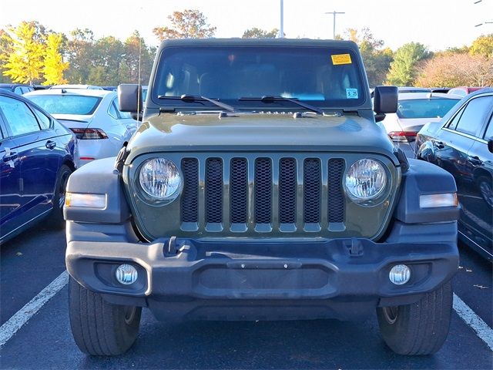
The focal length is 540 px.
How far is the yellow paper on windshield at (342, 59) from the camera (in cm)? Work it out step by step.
Opposite edges: (331, 60), (351, 58)
Real size ~ 15.5 cm
Size in the image = sqrt((351 - 331)**2 + (60 - 58)**2) = 20 px
Depth = focal length * real size / size in the image = 540 * 15.5 / 20 = 418.5 cm
